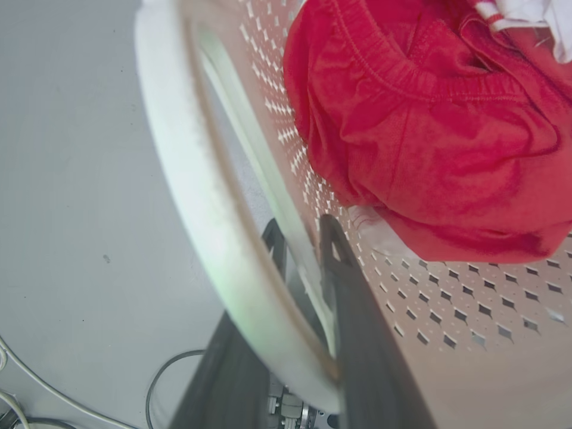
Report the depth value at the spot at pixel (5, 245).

about 467 millimetres

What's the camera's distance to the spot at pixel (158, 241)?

about 435 millimetres

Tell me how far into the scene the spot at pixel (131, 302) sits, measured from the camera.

about 469 millimetres

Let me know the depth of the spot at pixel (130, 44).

about 365 millimetres

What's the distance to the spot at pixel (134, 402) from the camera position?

about 518 millimetres

